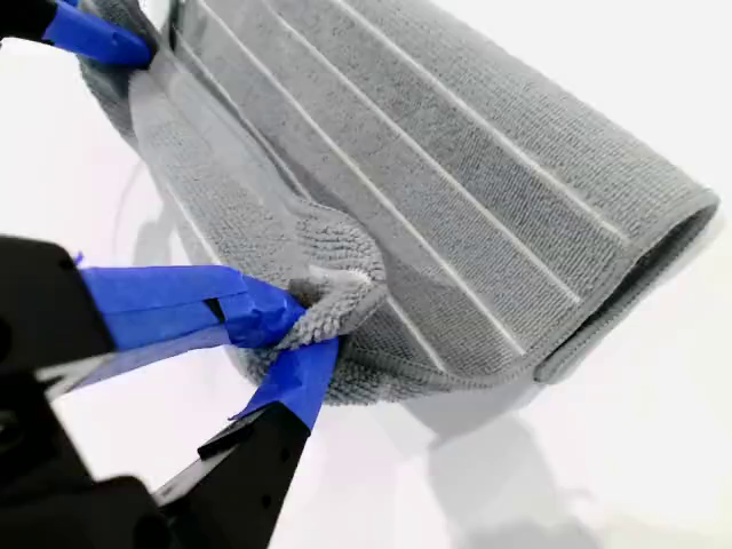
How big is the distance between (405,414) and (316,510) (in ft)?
0.232

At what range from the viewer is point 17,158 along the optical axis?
0.427m

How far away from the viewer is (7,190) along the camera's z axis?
44.0 centimetres

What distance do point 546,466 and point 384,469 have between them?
6.9 centimetres

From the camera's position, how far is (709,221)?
141mm

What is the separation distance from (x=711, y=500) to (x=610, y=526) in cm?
3.2

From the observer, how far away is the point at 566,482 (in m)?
0.175

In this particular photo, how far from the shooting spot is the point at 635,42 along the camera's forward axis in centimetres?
14.8

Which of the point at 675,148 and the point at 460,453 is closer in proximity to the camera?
the point at 675,148

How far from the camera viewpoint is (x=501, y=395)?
187 mm

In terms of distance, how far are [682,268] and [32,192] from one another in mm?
444

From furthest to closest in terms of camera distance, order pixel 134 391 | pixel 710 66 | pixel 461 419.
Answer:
pixel 134 391, pixel 461 419, pixel 710 66

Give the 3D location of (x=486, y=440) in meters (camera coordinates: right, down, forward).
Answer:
(0.043, 0.062, 0.192)

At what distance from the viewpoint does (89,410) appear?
0.369 metres

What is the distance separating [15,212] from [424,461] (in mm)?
407

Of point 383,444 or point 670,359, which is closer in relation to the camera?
point 670,359

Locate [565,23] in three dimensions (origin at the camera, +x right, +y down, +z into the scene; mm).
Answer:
(60, -77, 159)

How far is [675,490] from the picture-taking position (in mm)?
155

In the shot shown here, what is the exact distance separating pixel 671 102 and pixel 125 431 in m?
0.345

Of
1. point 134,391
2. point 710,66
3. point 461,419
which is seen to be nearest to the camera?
point 710,66

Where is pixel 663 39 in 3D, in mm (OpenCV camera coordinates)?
(81, -65, 143)

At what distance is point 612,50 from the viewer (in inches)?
5.96
